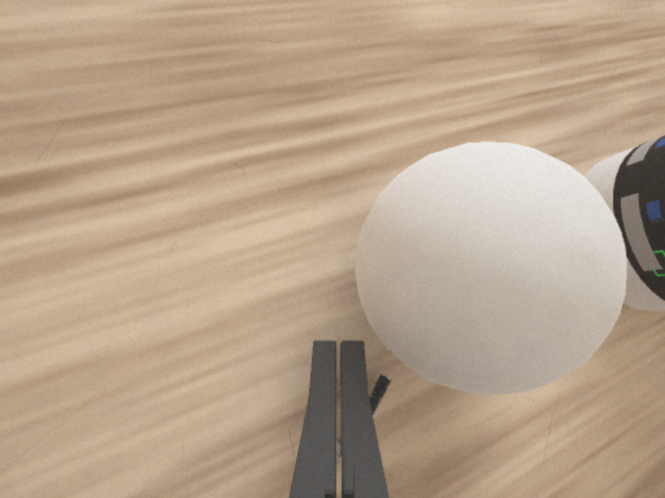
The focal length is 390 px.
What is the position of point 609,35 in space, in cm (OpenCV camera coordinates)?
(12.7, -9.8, 18.0)

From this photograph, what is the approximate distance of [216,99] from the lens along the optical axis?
117 millimetres

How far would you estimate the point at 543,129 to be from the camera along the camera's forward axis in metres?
0.157

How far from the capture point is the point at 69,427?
9.2cm

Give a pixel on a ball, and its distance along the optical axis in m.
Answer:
(491, 269), 0.069 m

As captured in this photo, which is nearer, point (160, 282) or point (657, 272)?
point (160, 282)

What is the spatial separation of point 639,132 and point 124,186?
0.681ft

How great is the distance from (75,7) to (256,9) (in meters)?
0.051

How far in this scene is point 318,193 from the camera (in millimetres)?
122

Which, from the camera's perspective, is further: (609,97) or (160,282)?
(609,97)

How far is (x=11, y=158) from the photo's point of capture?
3.86 inches

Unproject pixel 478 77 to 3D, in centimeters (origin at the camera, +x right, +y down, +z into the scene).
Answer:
(5.6, -6.6, 15.1)

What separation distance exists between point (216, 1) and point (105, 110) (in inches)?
1.96

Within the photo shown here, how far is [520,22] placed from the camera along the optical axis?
0.536 feet

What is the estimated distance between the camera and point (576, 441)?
0.135m

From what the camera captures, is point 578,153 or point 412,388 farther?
point 578,153

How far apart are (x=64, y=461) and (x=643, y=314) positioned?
0.198 metres

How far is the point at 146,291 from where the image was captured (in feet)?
0.335
